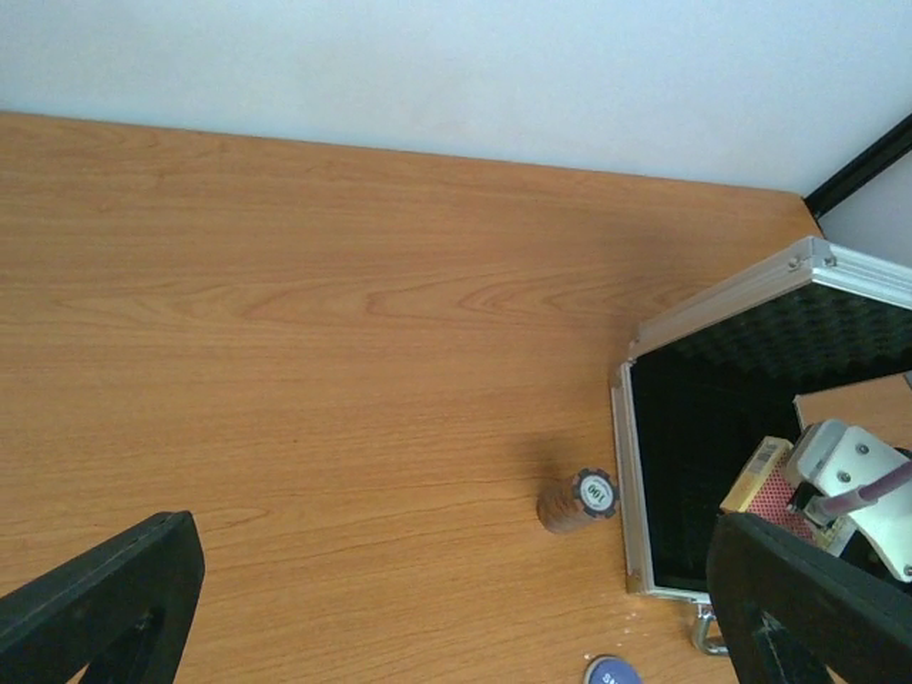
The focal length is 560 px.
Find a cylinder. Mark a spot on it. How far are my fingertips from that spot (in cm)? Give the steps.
Where the fingertips would meet: at (454, 545), depth ≈ 9.5 cm
Cylinder: at (580, 499), depth ≈ 40.9 cm
Forward = object depth − fingertip depth = 40.9 − 9.5 = 31.4 cm
Right of the fingertips ≈ 9.5 cm
Down from the fingertips ≈ 7.9 cm
Total distance = √(forward² + right² + down²) = √(31.4² + 9.5² + 7.9²) = 33.7 cm
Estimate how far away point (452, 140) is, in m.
0.626
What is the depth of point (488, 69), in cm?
54.9
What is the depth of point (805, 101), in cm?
67.7
